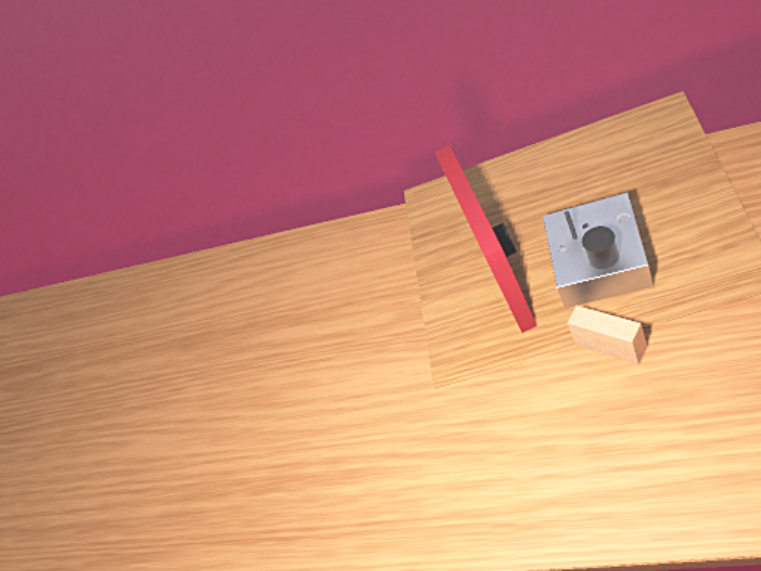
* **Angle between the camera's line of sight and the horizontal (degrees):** 48
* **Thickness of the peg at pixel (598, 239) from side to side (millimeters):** 42
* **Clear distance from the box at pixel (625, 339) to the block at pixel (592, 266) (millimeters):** 39
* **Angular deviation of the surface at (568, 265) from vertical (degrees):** 90
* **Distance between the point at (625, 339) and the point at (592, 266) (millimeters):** 125
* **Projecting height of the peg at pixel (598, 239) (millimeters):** 38
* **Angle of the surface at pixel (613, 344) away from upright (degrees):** 1
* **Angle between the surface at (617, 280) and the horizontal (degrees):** 89
